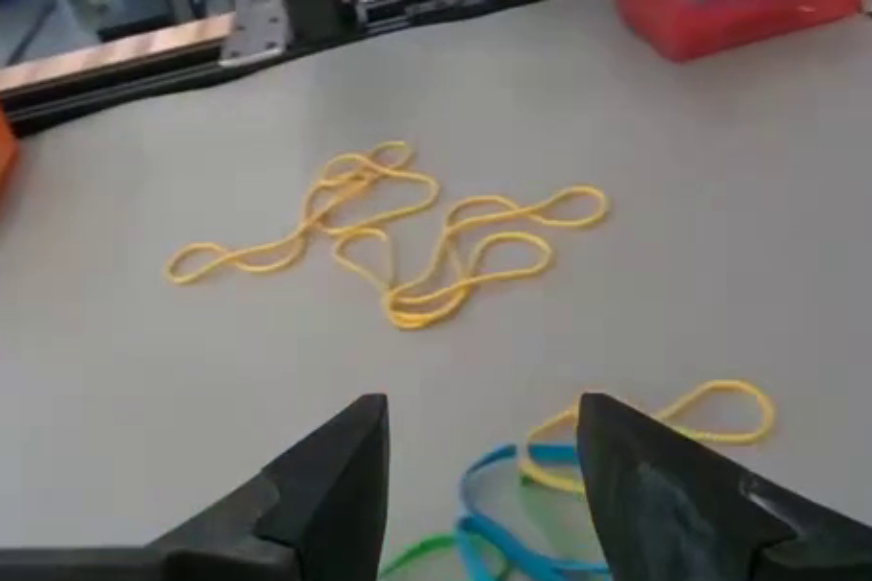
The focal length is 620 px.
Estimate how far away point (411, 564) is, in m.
0.21
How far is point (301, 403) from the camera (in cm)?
26.4
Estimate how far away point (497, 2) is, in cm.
48.7
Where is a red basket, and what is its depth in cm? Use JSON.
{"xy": [733, 4], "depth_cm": 37.5}
